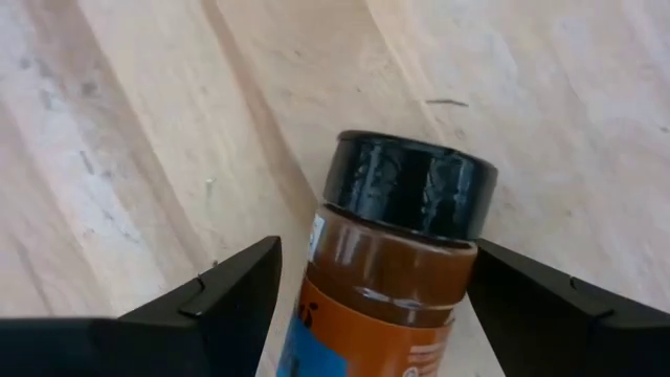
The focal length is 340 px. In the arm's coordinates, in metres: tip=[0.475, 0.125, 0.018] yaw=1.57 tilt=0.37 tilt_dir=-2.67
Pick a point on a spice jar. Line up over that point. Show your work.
Spice jar: pixel (399, 220)
Where the gripper would land: (369, 247)
Error right in the image: about 0.009 m
Error up in the image: about 0.013 m
Image right, in the arm's axes = (cos(yaw), sin(yaw)) = (cos(1.57), sin(1.57)) = (0.001, 1.000)
Image up, in the arm's axes = (-sin(yaw), cos(yaw)) = (-1.000, 0.001)
Move = error right * image right + error up * image up = 0.009 * (0.001, 1.000) + 0.013 * (-1.000, 0.001) = (-0.013, 0.009) m
New position = tip + move = (0.475, 0.125) + (-0.013, 0.009) = (0.462, 0.134) m
Distance to move = sqrt((-0.013)^2 + 0.009^2) = 0.016 m
Lined up already (within 0.02 m)? 0.016 < 0.02, so yes
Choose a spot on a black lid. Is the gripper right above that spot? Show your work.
Black lid: pixel (410, 184)
Where the gripper would land: (369, 247)
Error right in the image: about 0.012 m
Error up in the image: about 0.021 m
Image right, in the arm's axes = (cos(yaw), sin(yaw)) = (cos(1.57), sin(1.57)) = (0.001, 1.000)
Image up, in the arm's axes = (-sin(yaw), cos(yaw)) = (-1.000, 0.001)
Move = error right * image right + error up * image up = 0.012 * (0.001, 1.000) + 0.021 * (-1.000, 0.001) = (-0.021, 0.012) m
New position = tip + move = (0.475, 0.125) + (-0.021, 0.012) = (0.454, 0.137) m
Distance to move = sqrt((-0.021)^2 + 0.012^2) = 0.024 m
Lined up (within 0.02 m)? 0.024 >= 0.02, so no
